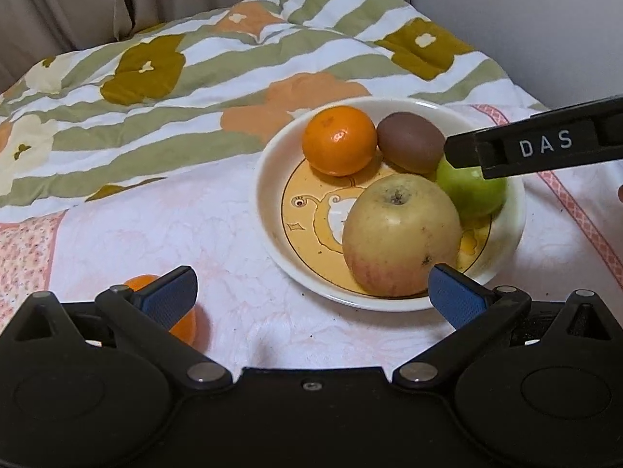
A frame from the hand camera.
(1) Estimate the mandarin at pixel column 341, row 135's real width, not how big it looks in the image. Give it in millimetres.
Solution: 58 mm
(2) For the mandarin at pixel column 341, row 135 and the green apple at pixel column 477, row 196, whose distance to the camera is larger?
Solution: the mandarin
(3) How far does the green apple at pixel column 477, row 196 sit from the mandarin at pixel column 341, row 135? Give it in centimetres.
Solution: 11.0 cm
